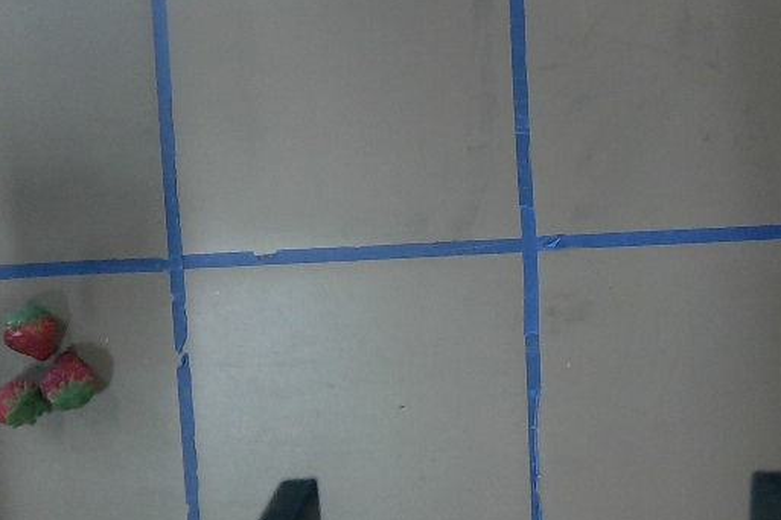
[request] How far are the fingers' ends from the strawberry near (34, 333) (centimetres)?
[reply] That's about 43.2 centimetres.
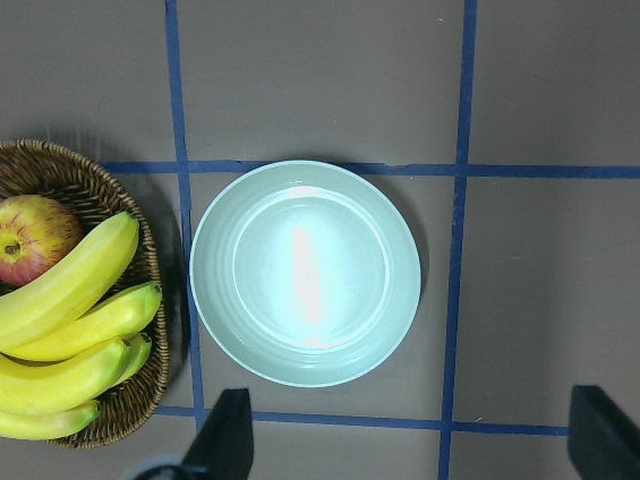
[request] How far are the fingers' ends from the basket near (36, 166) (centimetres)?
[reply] That's about 43.0 centimetres.
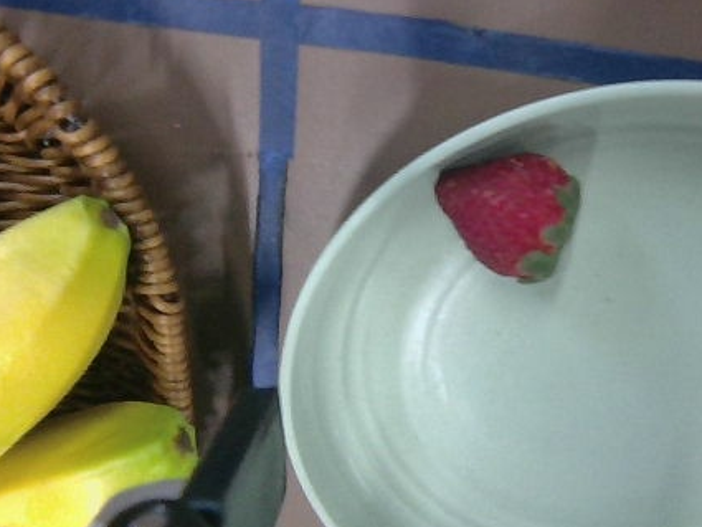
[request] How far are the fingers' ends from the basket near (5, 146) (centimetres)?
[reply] That's about 15.1 centimetres.
